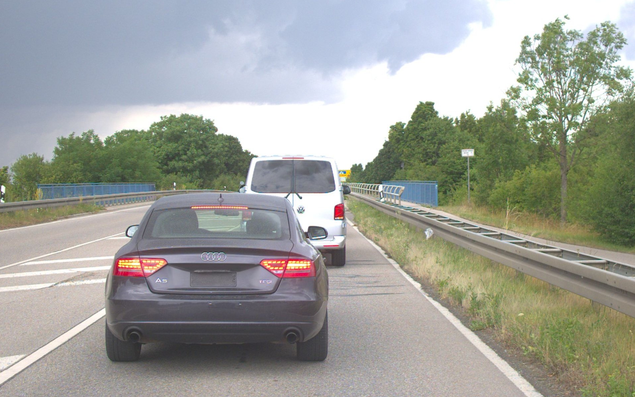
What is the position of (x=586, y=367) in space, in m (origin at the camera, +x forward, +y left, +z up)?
(8.57, -2.02, -1.26)

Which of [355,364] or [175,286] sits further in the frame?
[355,364]

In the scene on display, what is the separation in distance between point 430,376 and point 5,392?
10.5 feet

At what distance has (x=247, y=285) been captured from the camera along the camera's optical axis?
337 inches

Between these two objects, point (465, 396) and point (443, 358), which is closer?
point (465, 396)

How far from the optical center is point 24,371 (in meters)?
9.07

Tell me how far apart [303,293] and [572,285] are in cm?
333

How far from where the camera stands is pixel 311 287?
8.70 m

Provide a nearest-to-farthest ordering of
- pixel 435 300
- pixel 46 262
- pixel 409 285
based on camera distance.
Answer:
pixel 435 300 → pixel 409 285 → pixel 46 262

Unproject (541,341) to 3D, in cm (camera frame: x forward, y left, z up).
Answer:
(964, -189, -120)

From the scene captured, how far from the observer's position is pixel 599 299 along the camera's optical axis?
980 centimetres

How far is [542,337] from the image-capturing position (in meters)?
9.91

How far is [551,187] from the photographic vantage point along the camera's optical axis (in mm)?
37981

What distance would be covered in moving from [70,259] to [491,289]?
1011 centimetres

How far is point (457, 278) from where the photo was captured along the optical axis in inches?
626

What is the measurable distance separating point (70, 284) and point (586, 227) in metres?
17.7

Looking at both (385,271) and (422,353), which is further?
(385,271)

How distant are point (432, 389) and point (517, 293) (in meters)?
4.78

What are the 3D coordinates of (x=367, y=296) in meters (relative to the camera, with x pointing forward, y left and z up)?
(15.25, -0.67, -1.30)

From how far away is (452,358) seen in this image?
991cm

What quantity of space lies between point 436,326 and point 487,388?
3572mm

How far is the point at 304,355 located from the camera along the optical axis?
921 cm

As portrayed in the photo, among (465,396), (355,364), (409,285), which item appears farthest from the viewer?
(409,285)
